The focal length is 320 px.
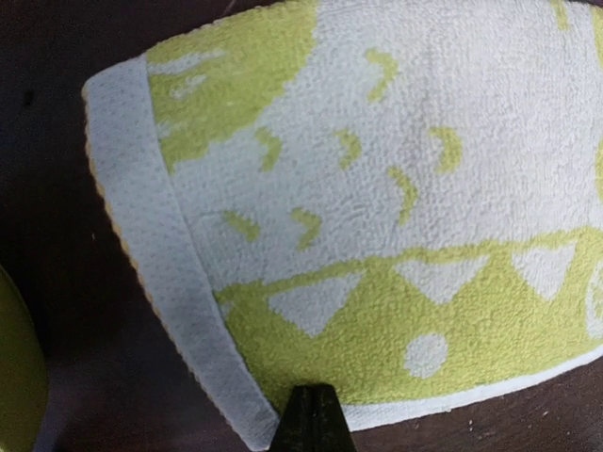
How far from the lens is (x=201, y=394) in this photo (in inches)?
3.82

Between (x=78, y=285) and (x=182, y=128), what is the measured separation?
0.210 feet

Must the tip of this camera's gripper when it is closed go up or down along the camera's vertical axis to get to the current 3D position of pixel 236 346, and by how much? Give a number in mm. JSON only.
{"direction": "up", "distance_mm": 21}

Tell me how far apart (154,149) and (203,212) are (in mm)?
20

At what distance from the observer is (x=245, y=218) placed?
74 mm

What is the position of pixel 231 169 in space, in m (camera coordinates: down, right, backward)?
(-0.015, -0.018, -0.071)

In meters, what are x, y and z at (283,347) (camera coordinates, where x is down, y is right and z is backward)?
(0.031, -0.007, -0.085)

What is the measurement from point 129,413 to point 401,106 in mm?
149

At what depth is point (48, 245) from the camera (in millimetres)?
80

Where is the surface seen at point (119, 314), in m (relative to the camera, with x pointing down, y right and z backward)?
(0.025, -0.061, -0.087)

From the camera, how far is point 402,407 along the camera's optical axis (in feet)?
0.30

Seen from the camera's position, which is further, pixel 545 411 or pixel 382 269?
pixel 545 411

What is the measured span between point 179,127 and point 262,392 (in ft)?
0.27

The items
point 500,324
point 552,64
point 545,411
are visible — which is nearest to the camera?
point 552,64

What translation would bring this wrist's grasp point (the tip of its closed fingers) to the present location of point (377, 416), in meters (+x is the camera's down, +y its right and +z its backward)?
(0.009, 0.022, -0.001)

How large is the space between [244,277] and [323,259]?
0.82 inches

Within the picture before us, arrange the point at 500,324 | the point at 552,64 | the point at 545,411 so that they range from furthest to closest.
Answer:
the point at 545,411 → the point at 500,324 → the point at 552,64

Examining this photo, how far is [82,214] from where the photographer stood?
7.6 centimetres

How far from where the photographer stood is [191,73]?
63 mm

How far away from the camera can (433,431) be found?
103 mm

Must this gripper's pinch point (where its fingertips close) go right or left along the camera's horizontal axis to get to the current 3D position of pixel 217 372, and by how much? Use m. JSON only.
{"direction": "left", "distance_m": 0.030}

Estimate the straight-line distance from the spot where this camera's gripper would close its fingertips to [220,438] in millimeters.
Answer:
49

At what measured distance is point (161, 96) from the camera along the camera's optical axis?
65 millimetres

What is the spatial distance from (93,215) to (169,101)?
4.0 centimetres

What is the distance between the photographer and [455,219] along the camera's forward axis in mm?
72

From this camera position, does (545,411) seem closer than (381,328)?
No
